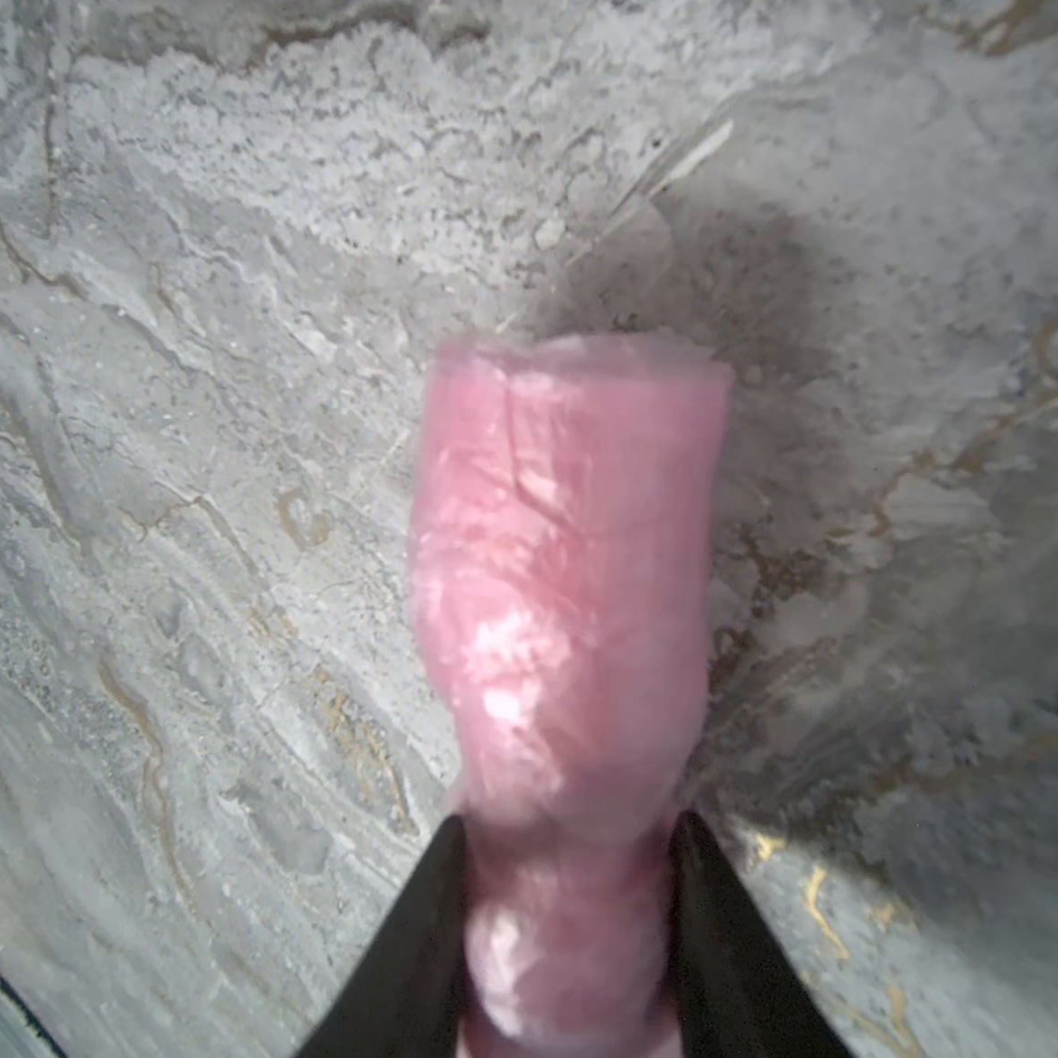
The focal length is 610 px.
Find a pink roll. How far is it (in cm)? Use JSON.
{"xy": [570, 431], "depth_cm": 7.0}
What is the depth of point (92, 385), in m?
0.151
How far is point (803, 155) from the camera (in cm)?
8.3
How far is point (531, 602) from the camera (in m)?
0.072
